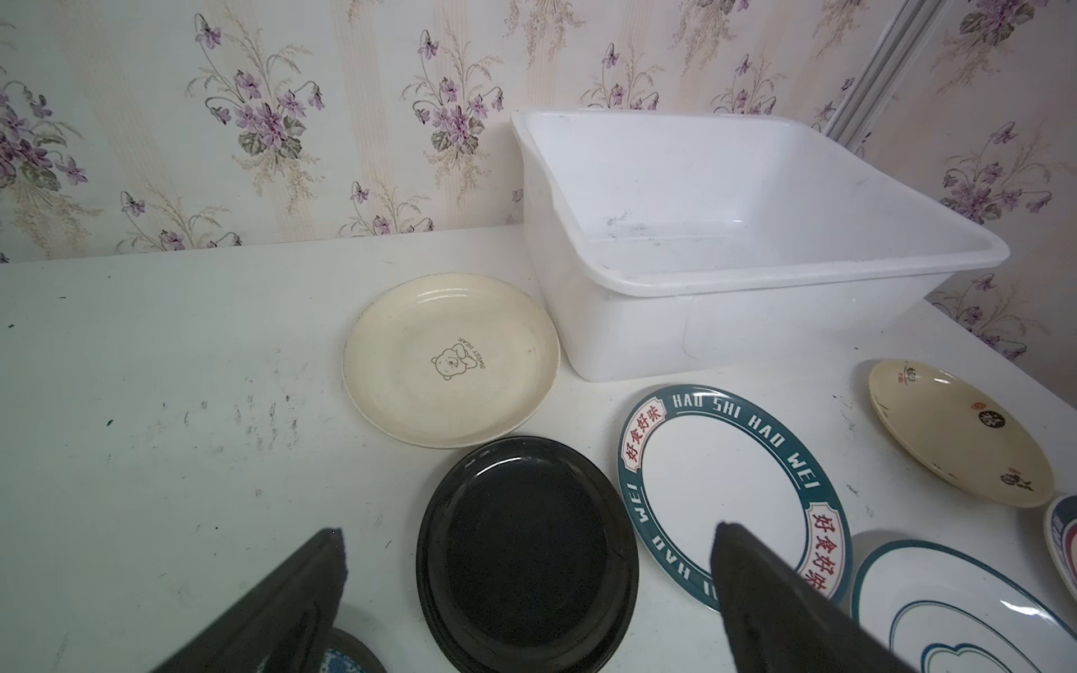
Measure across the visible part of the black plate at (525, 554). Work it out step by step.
Physical size ≈ 15.3 cm
Opposite edges: (416, 554), (638, 554)
Apparent size = 638 − 416 = 222 px
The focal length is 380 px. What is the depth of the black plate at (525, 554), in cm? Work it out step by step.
Distance = focal length × physical size ÷ apparent size = 380 × 15.3 ÷ 222 = 26.2 cm
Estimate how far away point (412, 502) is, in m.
0.288
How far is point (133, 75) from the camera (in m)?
0.372
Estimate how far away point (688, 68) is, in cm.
53.6
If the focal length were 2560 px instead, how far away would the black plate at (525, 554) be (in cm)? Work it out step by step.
Distance = focal length × physical size ÷ apparent size = 2560 × 15.3 ÷ 222 = 176.4 cm
